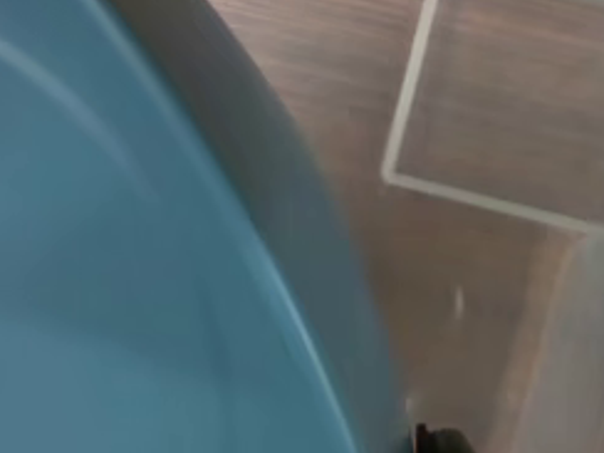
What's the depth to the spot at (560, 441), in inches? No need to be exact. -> 9 inches
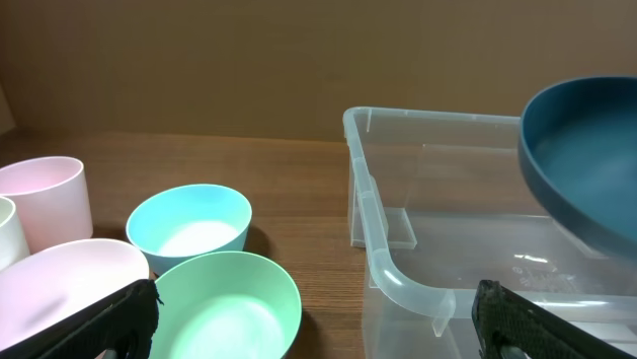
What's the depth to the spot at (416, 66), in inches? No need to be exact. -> 22 inches
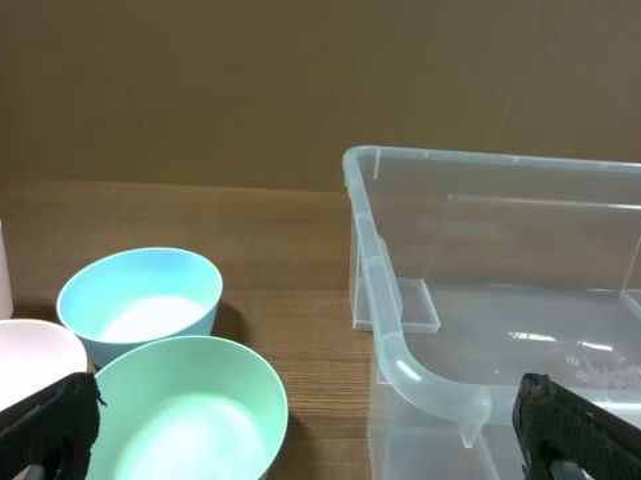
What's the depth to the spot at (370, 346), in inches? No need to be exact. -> 14 inches
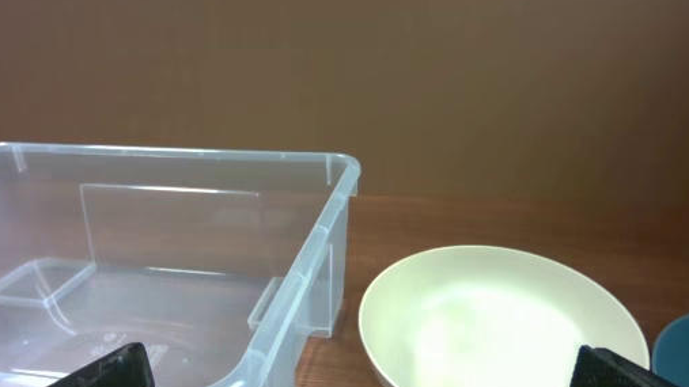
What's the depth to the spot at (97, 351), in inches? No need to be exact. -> 14 inches
